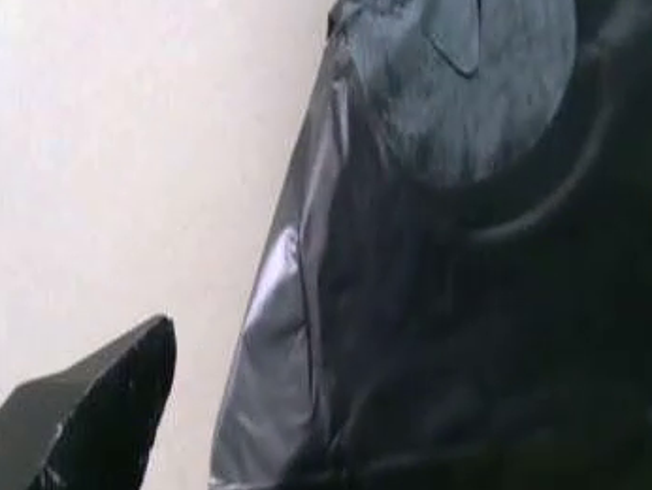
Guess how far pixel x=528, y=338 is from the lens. 167 mm.
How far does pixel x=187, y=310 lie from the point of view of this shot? 315 mm.
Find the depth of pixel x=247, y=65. 262 mm.
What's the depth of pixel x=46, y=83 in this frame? 334 mm.
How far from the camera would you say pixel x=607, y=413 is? 156 mm.
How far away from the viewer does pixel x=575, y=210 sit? 155 mm.
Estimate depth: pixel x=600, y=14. 147 mm.
